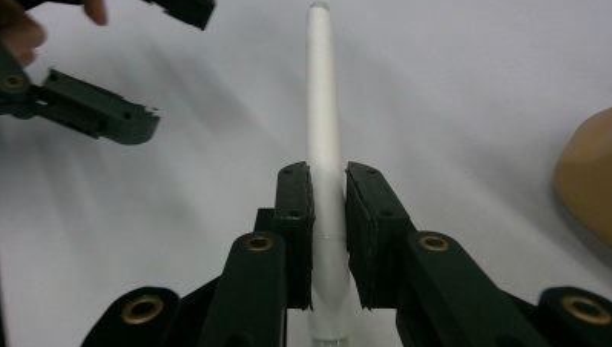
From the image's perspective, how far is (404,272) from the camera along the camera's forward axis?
0.073 m

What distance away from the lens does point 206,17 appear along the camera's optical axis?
0.181m

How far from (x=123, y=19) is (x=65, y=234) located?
0.636ft

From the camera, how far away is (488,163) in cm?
17.1

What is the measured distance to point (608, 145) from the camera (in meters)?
0.125

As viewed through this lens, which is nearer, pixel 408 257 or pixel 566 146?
pixel 408 257

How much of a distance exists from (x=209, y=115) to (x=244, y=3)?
0.368 feet

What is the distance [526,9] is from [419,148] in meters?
0.127

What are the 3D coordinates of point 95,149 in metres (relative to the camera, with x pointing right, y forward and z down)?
(-0.139, 0.216, -0.016)

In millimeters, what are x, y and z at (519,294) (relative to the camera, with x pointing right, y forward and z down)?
(89, 142, 51)

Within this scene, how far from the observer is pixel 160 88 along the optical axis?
0.234 metres

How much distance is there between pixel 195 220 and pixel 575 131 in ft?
0.629

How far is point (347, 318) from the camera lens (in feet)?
0.263

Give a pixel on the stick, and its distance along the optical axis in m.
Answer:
[322, 129], 0.102 m

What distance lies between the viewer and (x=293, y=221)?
0.235ft

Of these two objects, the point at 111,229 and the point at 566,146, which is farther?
the point at 111,229

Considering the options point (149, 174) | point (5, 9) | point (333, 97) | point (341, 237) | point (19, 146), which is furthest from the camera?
point (19, 146)

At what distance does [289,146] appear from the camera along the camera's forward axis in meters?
0.194
